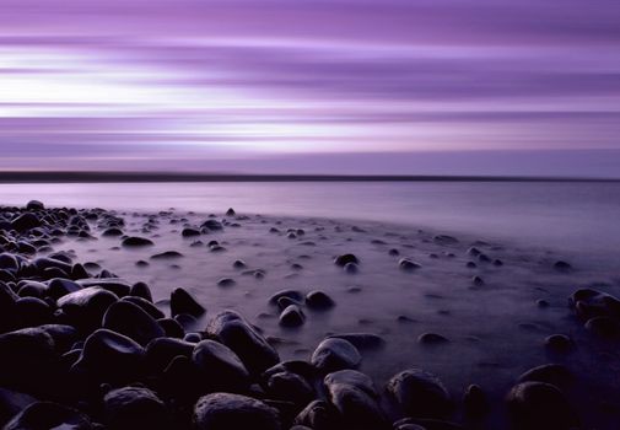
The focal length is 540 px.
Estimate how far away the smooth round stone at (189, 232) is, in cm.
982.8
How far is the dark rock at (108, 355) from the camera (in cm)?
279.9
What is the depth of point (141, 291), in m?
4.363
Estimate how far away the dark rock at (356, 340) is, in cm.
370.9
